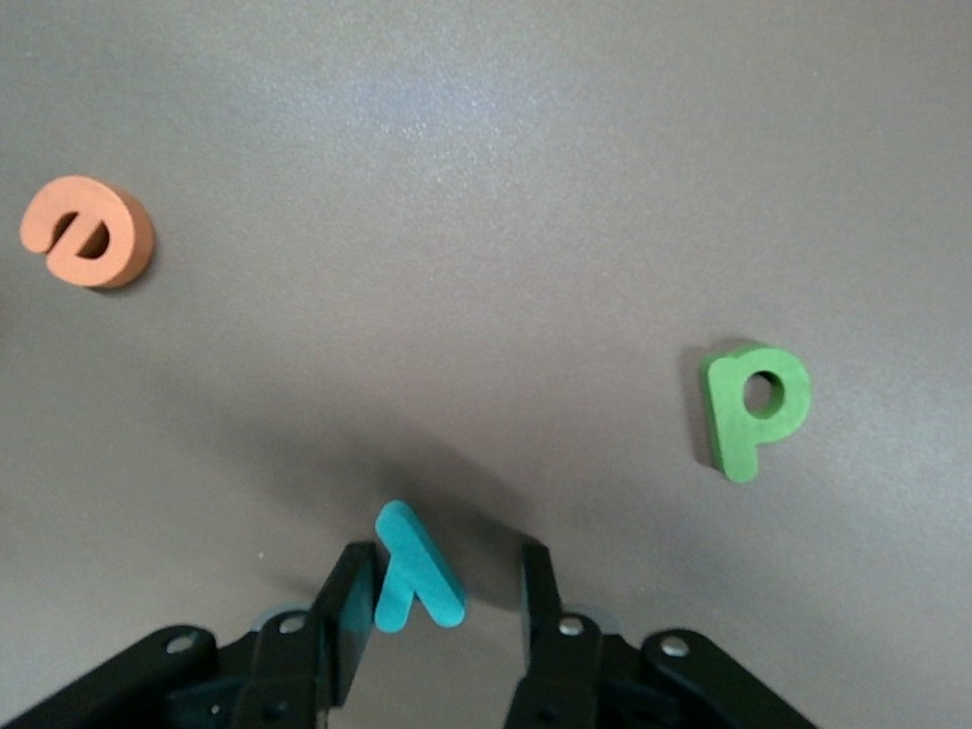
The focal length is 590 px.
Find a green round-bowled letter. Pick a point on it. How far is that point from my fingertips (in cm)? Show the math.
Where the fingertips would meet: pixel (451, 580), depth ≈ 16.4 cm
Green round-bowled letter: pixel (740, 429), depth ≈ 14.4 cm
Forward = object depth - fingertip depth = 14.4 - 16.4 = -2.0 cm
Right of the fingertips ≈ 7.2 cm
Down from the fingertips ≈ -4.4 cm
Distance = √(forward² + right² + down²) = √((-2.0)² + 7.2² + (-4.4)²) = 8.7 cm
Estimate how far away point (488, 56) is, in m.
0.139
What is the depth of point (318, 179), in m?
0.144
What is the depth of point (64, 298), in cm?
14.8
